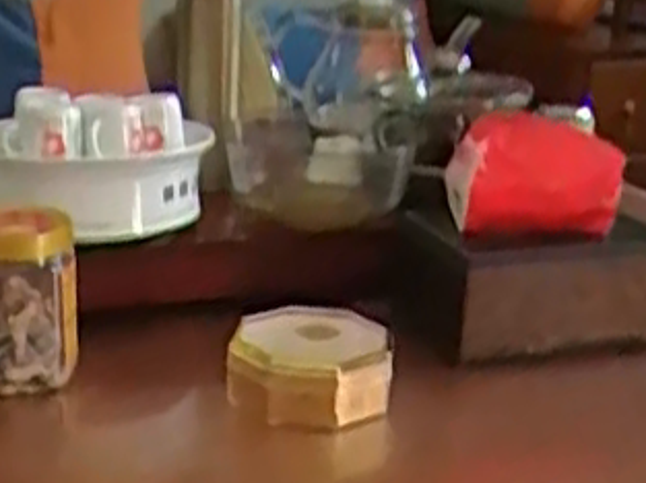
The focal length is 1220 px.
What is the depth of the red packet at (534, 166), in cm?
104.0
